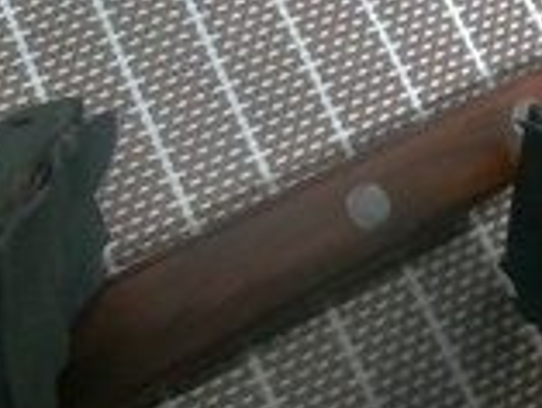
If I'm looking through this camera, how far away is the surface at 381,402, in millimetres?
About 106 mm from the camera.
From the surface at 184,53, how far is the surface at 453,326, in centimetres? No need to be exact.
Around 6 cm.
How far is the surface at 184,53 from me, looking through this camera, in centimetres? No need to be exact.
11 cm.
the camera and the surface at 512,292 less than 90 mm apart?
No
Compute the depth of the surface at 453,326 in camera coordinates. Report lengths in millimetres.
109 mm from the camera.
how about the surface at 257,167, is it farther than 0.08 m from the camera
Yes
